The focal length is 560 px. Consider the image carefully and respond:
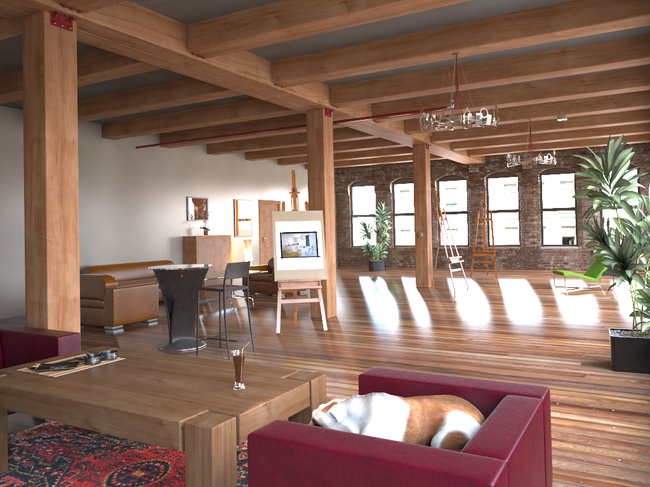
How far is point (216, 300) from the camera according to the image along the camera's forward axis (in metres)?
9.75

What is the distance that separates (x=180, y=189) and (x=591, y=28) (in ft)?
30.3

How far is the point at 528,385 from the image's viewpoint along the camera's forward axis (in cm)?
251

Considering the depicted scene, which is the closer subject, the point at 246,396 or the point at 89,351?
the point at 246,396

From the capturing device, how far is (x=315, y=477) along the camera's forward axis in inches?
72.7

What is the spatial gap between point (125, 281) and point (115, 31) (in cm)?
638

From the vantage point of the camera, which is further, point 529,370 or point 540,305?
point 540,305

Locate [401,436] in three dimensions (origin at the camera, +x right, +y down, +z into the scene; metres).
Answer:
(0.30, 0.87, 2.22)

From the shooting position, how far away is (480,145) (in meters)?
12.9

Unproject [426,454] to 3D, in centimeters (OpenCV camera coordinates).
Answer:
(32, 75, 178)

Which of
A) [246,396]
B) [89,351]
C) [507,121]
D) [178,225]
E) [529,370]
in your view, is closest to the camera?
[246,396]

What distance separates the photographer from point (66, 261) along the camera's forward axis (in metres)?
4.53

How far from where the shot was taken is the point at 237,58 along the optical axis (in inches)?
250

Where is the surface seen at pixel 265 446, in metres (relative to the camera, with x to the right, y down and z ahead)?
(-0.21, 0.79, 1.95)

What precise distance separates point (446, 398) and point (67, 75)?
12.9ft

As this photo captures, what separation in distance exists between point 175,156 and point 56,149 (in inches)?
313

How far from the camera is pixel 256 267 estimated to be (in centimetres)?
1175

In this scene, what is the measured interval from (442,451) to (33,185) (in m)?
3.93

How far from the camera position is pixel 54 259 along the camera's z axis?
14.6 ft

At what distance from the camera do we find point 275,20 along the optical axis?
5107 mm

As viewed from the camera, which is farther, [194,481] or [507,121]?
[507,121]

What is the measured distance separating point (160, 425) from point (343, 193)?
1632 centimetres

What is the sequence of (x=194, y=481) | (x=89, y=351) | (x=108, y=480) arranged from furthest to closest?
(x=89, y=351)
(x=108, y=480)
(x=194, y=481)
